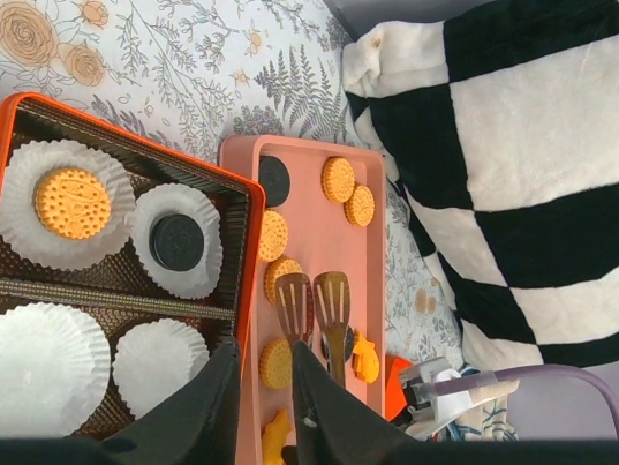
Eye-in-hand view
**Question:** If I exchange the positions of the black cookie at pixel column 175, row 235 and the golden cookie at pixel column 73, row 207, which way does the black cookie at pixel column 175, row 235 travel in this photo, right or left?
**Answer:** left

**Question:** Laying a cloth over one half of the frame, left or right, which half leaves the black cookie at pixel column 175, row 235 covered?
**Answer:** left

